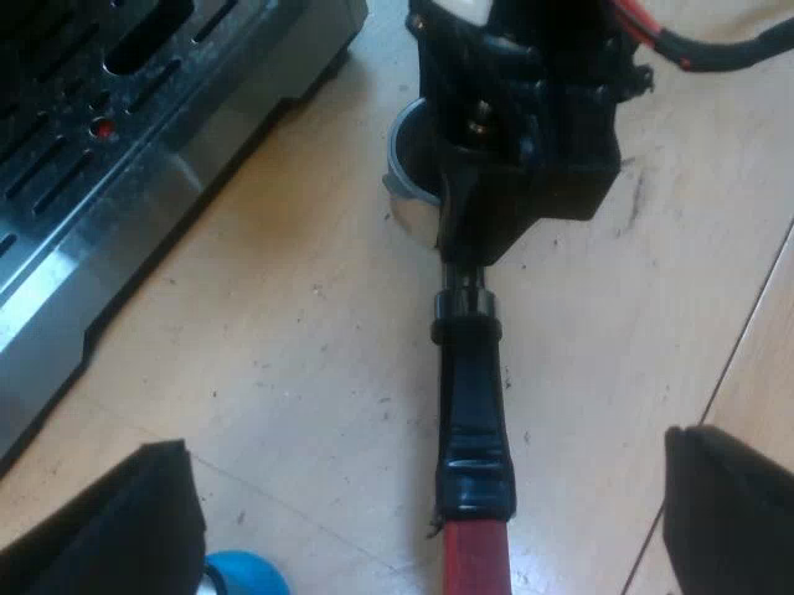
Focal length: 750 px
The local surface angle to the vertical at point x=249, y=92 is 11°.
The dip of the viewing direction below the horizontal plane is 63°.
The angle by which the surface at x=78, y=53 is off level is 1°.
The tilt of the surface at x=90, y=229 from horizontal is 20°.
